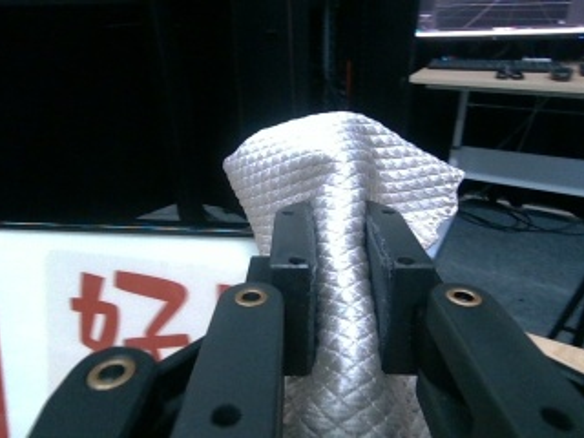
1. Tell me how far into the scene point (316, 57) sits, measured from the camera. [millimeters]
2068 millimeters.
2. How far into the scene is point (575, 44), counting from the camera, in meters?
1.424 meters.
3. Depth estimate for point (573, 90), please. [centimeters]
113.6 centimeters.
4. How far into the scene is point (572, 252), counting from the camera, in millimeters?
1666 millimeters.
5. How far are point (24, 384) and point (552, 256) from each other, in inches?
75.1 inches.
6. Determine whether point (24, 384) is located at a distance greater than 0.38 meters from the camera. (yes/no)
No.
